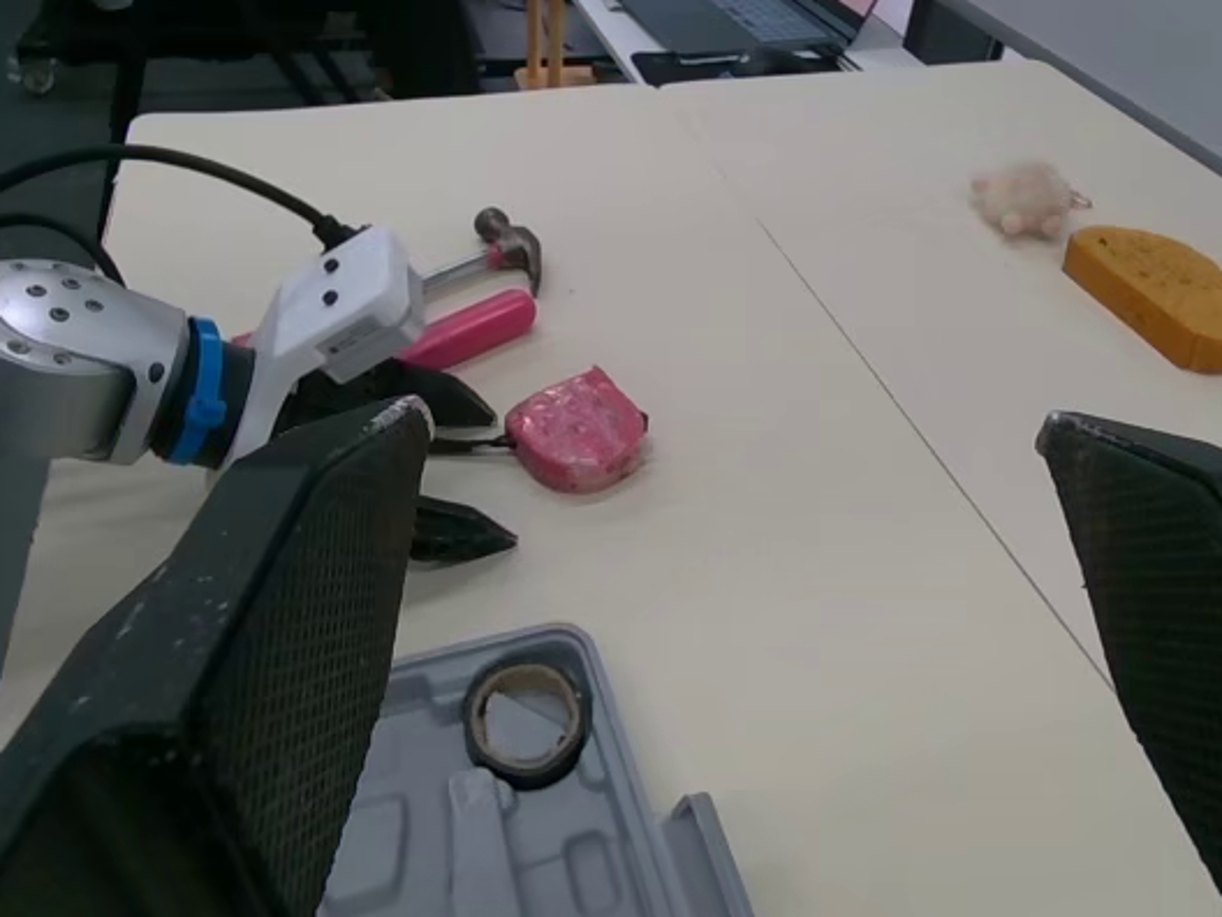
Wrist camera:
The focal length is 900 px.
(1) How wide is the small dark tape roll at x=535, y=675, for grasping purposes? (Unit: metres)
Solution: 0.044 metres
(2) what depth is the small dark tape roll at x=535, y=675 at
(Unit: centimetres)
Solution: 31.2 centimetres
